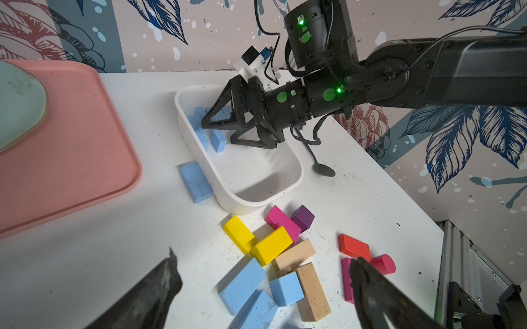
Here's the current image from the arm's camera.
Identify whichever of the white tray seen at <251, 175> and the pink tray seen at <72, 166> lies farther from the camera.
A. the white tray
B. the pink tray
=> A
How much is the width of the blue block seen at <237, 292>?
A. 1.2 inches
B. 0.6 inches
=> A
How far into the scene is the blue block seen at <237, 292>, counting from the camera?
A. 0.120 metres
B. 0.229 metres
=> B
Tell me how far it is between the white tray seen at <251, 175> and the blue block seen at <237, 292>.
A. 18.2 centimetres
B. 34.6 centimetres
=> A
